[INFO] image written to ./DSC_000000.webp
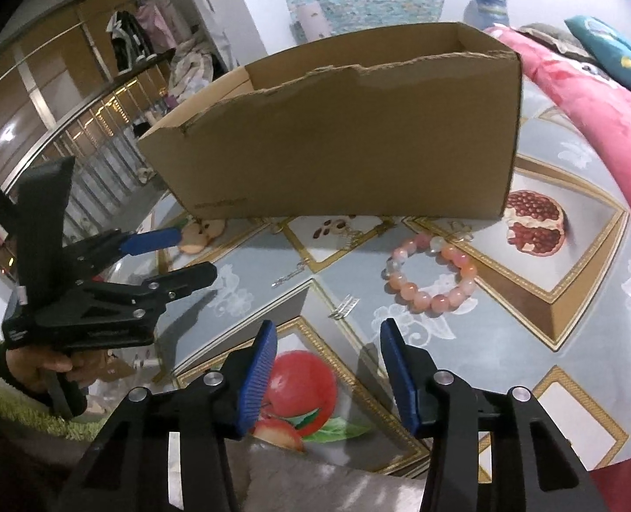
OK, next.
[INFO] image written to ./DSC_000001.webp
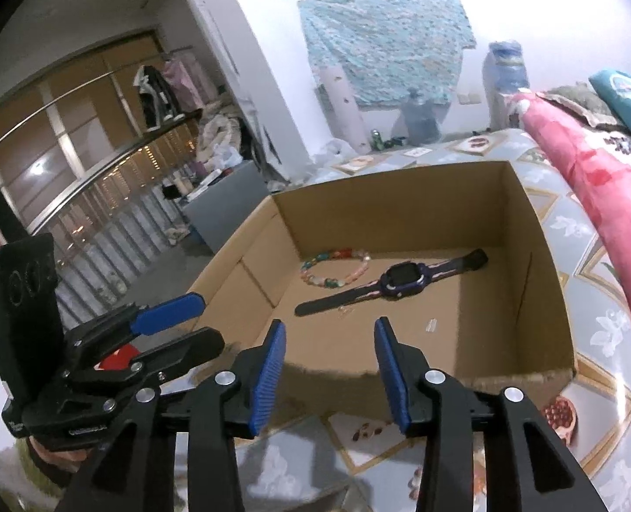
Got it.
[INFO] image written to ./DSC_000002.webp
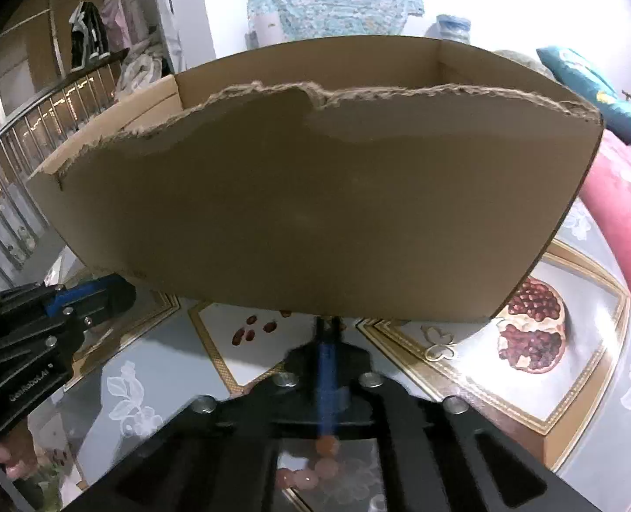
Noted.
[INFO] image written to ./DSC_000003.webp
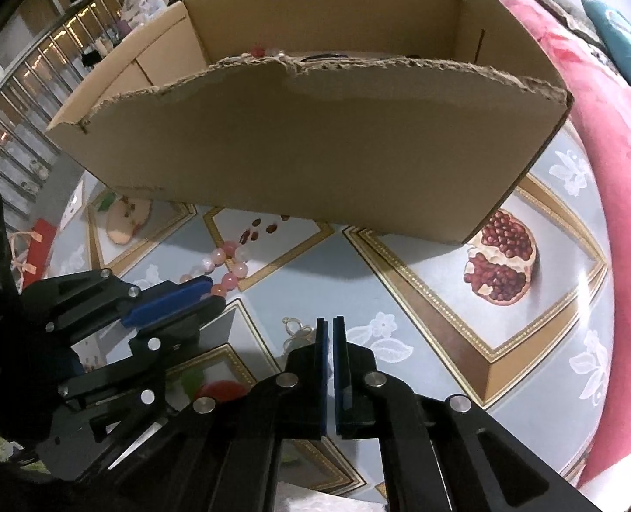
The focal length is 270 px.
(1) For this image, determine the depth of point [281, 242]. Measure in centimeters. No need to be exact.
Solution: 16
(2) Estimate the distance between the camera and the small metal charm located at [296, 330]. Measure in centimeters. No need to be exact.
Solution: 14
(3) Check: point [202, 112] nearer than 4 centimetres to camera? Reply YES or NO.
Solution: NO
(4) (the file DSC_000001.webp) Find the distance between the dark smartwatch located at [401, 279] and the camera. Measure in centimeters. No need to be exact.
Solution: 28
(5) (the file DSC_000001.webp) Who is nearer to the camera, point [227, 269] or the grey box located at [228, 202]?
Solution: point [227, 269]
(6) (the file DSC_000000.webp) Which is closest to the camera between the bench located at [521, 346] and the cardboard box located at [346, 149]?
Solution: bench
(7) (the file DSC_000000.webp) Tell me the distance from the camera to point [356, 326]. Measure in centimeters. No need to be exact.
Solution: 14
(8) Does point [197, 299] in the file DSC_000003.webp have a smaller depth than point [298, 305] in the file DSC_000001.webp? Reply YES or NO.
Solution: YES
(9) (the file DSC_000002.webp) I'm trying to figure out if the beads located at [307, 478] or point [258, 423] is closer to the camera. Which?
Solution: point [258, 423]
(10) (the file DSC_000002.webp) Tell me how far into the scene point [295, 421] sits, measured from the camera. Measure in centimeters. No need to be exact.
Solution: 7
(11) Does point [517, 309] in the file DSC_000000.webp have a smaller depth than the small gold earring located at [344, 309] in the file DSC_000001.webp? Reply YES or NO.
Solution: YES
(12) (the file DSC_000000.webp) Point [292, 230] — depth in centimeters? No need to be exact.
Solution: 21
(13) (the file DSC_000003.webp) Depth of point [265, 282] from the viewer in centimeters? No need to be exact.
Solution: 16
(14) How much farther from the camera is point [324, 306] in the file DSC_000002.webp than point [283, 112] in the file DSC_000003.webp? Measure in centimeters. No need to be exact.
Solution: 5
